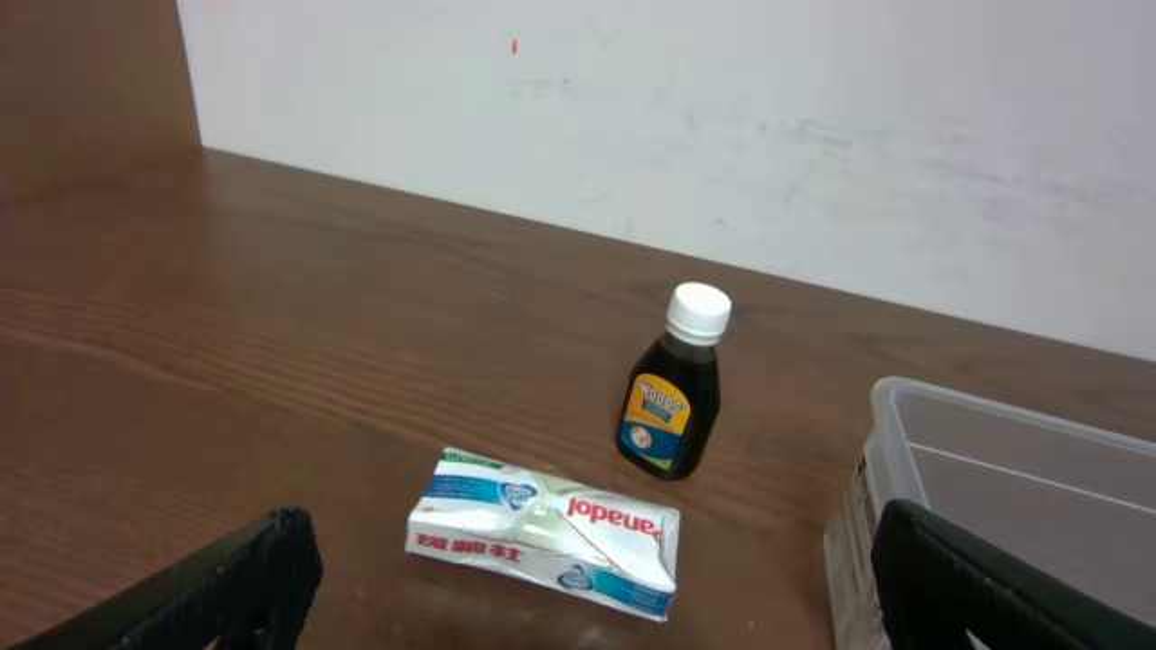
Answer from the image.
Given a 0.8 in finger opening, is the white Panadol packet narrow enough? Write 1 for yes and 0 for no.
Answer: 0
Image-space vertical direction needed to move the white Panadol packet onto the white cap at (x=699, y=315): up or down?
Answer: Up.
